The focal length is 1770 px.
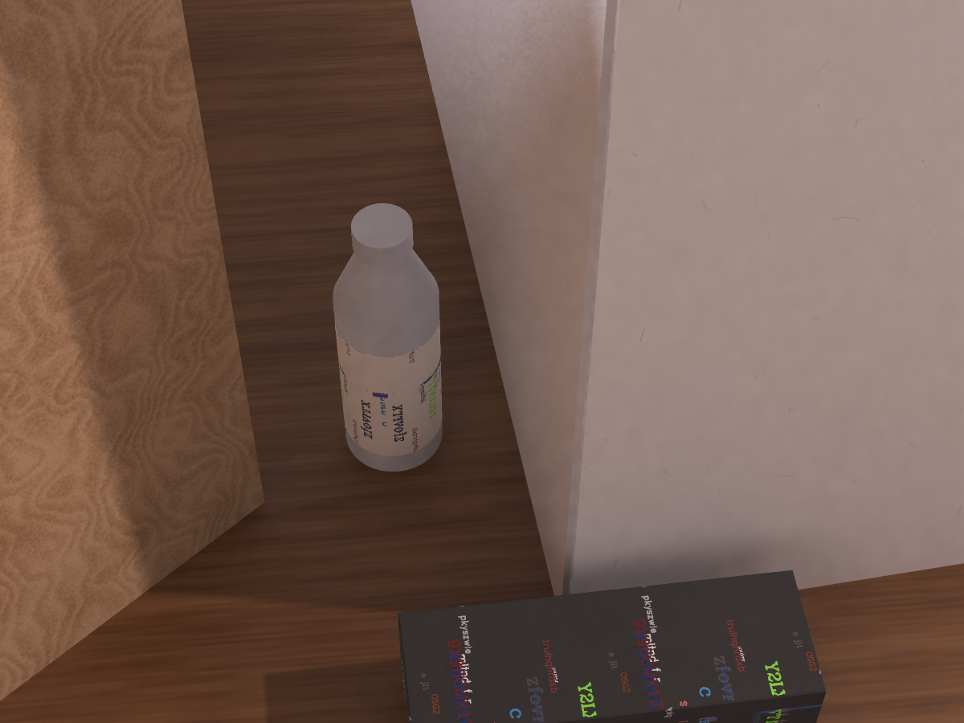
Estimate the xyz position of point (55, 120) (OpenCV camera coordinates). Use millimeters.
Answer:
(-164, -93, 681)

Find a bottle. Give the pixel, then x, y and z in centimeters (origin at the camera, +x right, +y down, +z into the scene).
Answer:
(388, 344), at (-4.7, -0.9, 89.2)

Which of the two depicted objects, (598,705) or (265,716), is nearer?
(598,705)

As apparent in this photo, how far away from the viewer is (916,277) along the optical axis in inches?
29.21

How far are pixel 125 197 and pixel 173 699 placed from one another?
28.5cm

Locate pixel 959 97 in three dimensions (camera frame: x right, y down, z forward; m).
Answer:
(0.178, -0.098, 0.661)

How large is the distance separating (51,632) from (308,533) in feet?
0.480

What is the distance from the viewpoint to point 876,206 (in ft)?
2.301

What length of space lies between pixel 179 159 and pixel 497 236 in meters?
0.247

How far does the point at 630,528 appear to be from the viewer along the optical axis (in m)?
0.856

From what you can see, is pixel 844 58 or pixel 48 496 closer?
pixel 844 58

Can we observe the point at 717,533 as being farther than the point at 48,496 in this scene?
Yes

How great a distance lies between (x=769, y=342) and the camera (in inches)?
29.88

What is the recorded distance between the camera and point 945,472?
2.850ft

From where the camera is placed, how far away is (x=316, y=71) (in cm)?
118.1

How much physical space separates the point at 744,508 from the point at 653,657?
87mm

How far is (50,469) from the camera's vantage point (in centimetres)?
80.9

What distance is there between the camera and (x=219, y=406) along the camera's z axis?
2.888 ft
